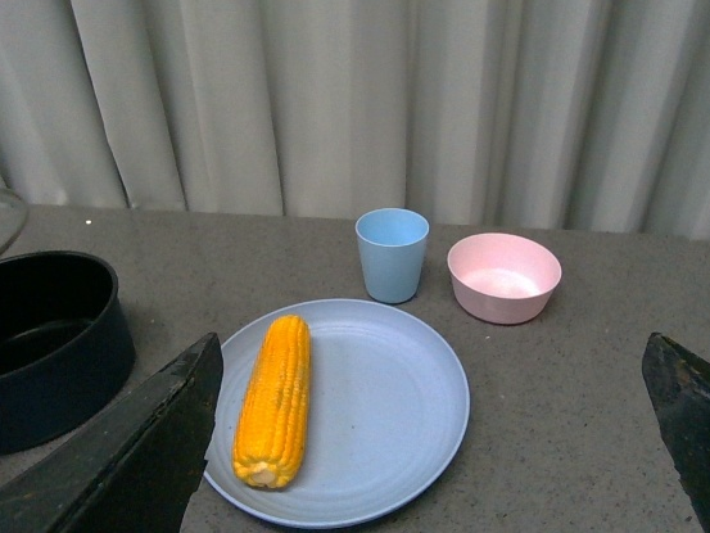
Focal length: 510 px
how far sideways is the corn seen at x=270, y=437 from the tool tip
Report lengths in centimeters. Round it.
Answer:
9 cm to the left, roughly.
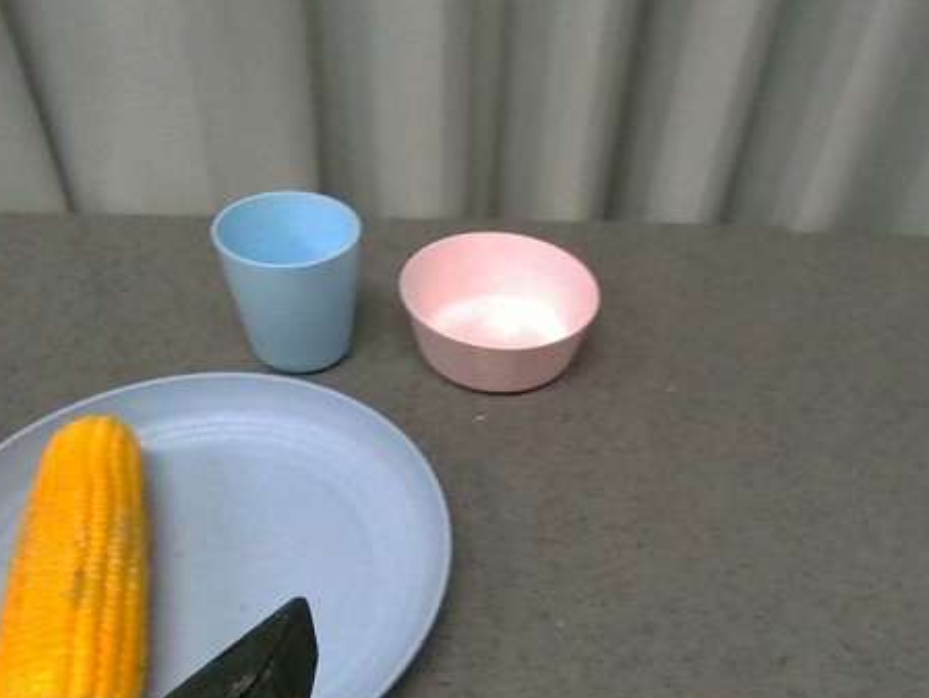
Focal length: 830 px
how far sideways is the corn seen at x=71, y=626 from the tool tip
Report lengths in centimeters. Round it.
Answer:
19 cm to the left, roughly.
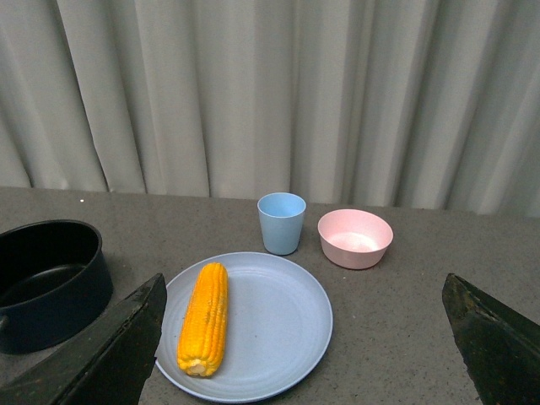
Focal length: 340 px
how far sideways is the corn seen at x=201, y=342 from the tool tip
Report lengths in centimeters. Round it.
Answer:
8 cm to the left, roughly.
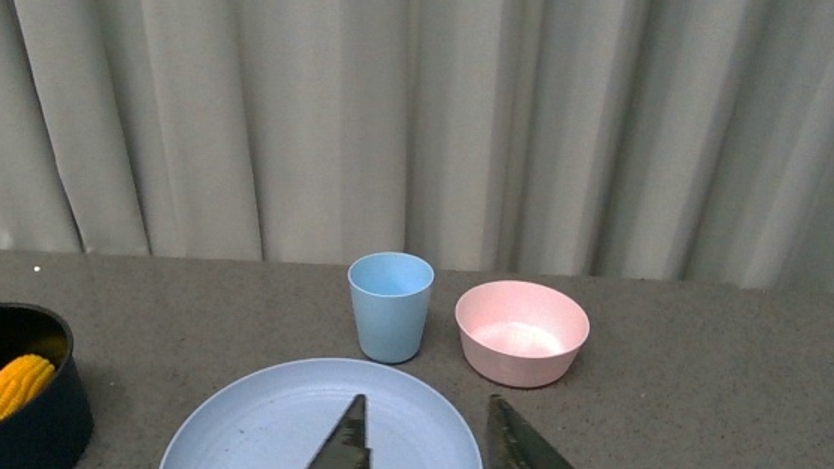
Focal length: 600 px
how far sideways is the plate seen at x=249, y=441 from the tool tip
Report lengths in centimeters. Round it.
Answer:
10 cm to the left, roughly.
